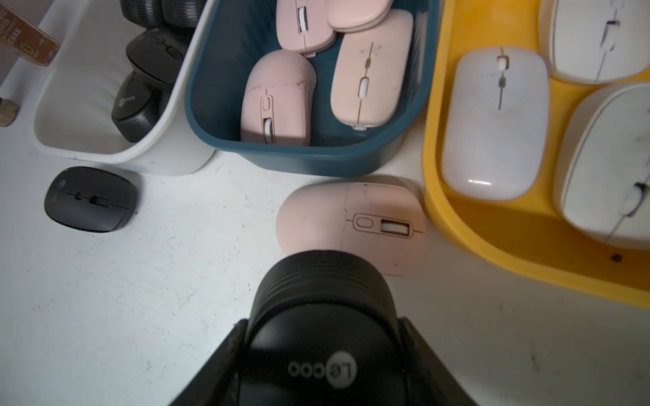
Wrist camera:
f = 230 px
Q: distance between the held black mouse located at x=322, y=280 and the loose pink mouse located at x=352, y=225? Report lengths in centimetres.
approx. 6.7 cm
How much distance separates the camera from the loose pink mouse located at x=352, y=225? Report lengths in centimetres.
approx. 14.0 cm
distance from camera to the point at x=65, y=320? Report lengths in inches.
approx. 8.6 in
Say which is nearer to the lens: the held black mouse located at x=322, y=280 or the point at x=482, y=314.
the held black mouse located at x=322, y=280
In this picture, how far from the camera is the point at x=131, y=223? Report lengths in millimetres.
approx. 229 mm
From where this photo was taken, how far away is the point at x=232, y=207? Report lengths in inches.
approx. 8.2 in
